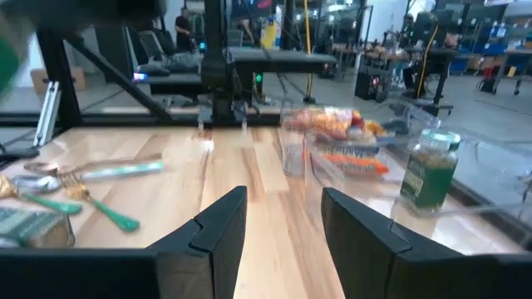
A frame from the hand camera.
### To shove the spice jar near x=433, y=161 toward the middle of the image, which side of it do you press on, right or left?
right

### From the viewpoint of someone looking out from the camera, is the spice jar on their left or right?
right

